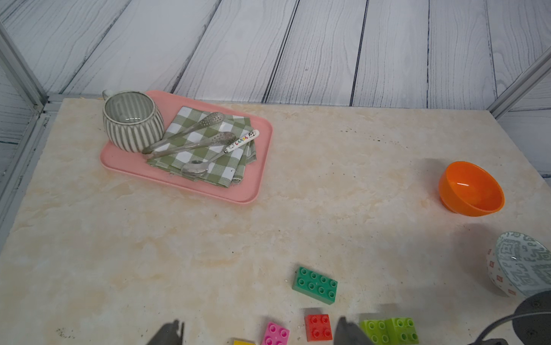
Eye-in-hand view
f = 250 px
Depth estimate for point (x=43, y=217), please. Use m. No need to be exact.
0.37
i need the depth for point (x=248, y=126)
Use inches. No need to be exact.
21
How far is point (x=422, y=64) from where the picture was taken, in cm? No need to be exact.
64
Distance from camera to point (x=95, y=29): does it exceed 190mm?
yes
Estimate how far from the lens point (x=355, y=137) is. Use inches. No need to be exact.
24
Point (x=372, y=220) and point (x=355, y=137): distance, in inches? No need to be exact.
8
